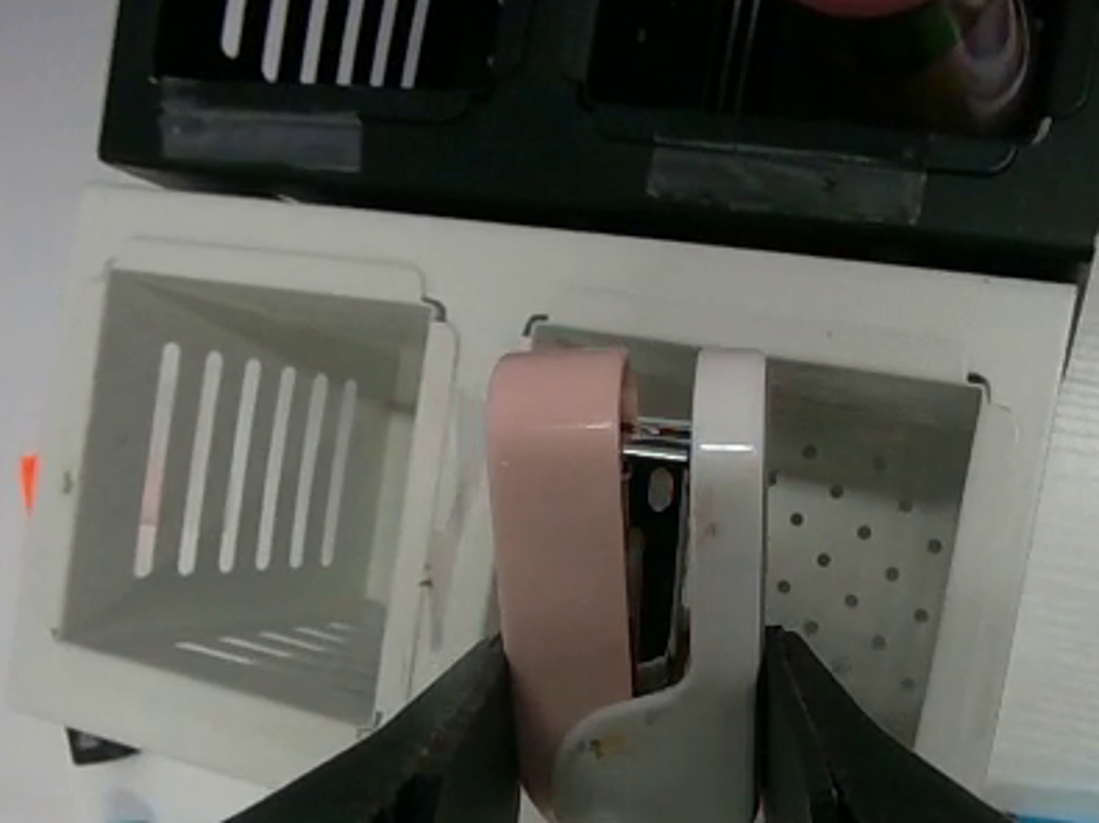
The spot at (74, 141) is 0.0 cm above the tabletop.
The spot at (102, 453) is 12.5 cm above the tabletop.
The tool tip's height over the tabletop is 15.5 cm.
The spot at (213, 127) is 13.0 cm above the tabletop.
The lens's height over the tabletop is 29.7 cm.
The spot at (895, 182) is 13.0 cm above the tabletop.
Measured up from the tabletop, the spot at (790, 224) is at 12.8 cm.
